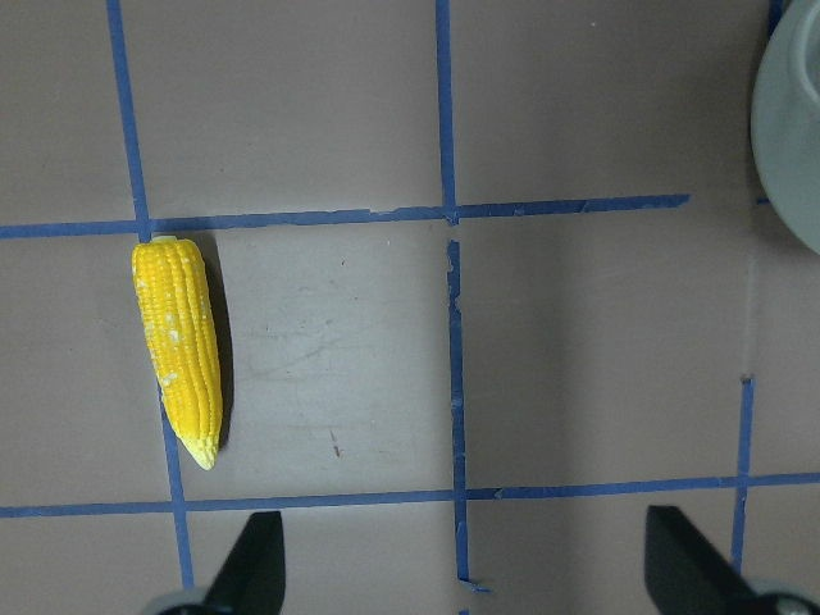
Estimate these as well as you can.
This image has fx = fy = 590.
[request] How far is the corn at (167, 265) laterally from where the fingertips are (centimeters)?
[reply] Left 19.0 centimeters.
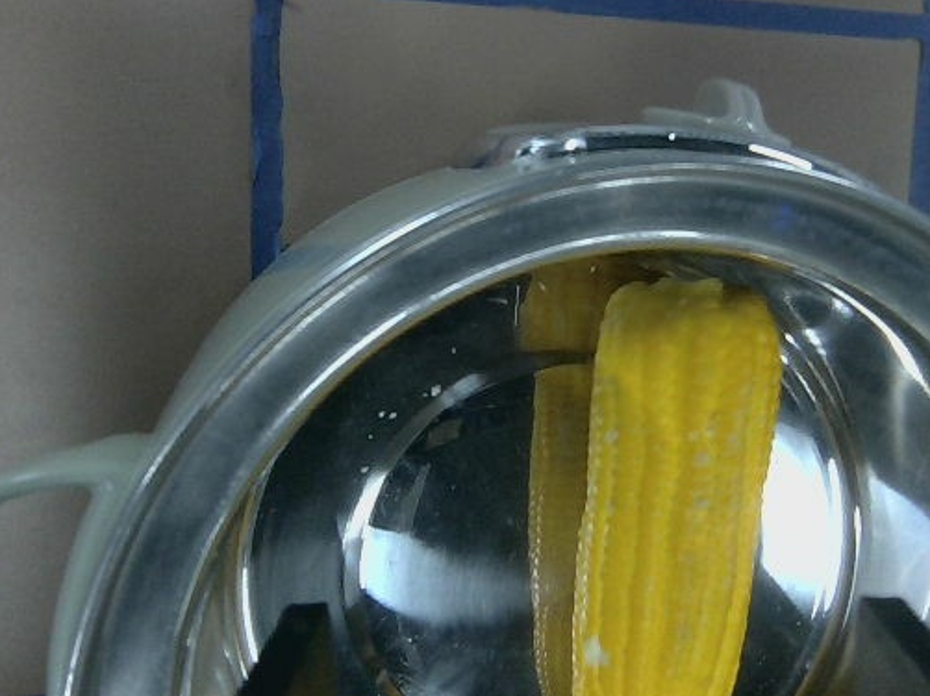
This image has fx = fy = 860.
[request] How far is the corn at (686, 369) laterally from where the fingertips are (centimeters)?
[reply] Right 2.7 centimeters.
